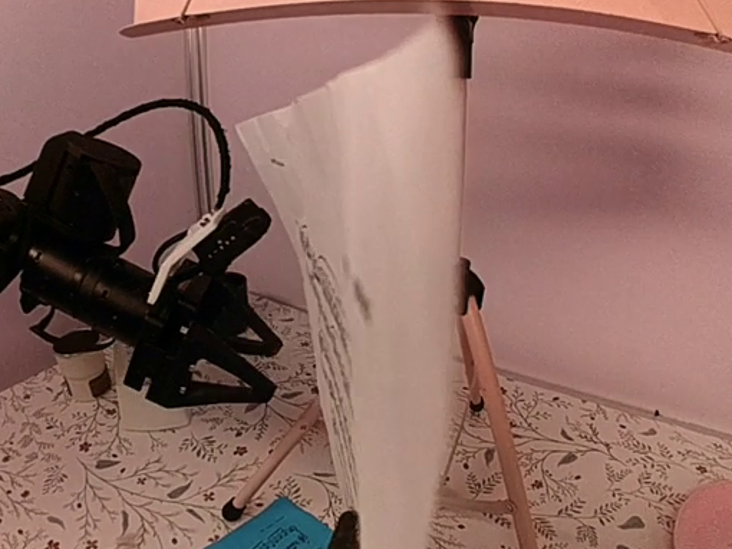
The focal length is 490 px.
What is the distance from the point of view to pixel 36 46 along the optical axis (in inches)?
23.63

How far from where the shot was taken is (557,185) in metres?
0.592

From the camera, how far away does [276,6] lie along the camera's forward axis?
236mm

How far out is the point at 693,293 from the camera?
1.725 feet

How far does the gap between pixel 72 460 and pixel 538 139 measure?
71.3 centimetres

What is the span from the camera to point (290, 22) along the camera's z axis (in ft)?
2.424

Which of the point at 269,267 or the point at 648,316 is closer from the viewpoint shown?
the point at 648,316

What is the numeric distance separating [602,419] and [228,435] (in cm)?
48.2

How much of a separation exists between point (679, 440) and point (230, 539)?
0.552 meters

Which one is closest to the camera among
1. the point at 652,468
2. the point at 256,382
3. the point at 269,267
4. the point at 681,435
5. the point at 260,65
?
the point at 256,382

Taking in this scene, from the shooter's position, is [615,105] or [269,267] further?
[269,267]

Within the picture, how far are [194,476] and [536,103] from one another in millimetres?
612

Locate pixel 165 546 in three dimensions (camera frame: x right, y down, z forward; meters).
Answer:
(-0.197, 0.268, 0.402)

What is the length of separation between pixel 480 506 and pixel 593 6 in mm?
444

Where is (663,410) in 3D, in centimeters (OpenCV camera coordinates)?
(42.1, 19.1, 58.5)

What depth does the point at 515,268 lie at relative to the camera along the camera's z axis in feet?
2.168

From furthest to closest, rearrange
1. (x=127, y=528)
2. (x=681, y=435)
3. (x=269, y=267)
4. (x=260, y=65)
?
(x=269, y=267), (x=260, y=65), (x=681, y=435), (x=127, y=528)

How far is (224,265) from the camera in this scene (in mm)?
314

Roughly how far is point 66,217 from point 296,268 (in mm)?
612

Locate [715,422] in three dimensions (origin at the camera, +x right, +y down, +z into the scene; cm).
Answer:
(48.9, 20.5, 54.3)

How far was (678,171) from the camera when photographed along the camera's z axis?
1.634 feet

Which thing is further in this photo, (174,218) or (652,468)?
(174,218)

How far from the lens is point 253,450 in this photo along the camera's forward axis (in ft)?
1.782
